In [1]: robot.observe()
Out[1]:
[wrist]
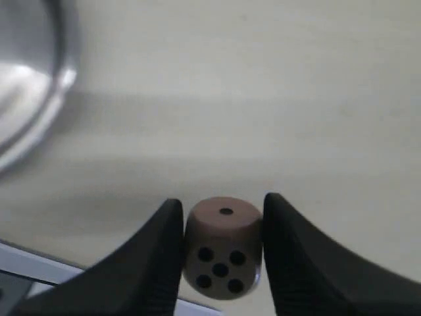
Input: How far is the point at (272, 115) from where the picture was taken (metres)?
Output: About 0.27 meters from the camera.
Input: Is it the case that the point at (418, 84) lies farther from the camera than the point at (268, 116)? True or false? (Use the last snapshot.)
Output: True
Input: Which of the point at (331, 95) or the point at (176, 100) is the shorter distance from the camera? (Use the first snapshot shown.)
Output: The point at (176, 100) is nearer the lens.
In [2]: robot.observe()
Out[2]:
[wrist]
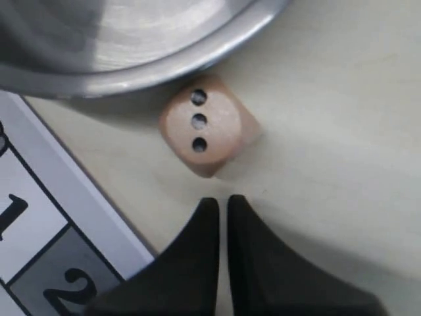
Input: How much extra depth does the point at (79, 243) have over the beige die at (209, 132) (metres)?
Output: 0.04 meters behind.
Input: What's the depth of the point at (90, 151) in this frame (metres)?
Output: Roughly 0.15 meters.
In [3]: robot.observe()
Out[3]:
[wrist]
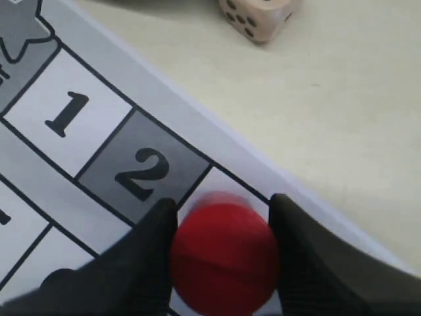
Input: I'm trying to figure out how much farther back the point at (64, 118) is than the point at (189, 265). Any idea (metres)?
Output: Depth difference is 0.06 meters.
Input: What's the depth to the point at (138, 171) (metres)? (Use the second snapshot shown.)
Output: 0.14 meters.
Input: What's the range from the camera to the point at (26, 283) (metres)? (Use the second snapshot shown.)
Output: The point at (26, 283) sits about 0.15 meters away.
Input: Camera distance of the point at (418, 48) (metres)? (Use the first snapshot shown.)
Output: I'd say 0.31 meters.
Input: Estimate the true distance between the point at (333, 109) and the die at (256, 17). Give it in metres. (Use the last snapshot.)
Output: About 0.06 meters.
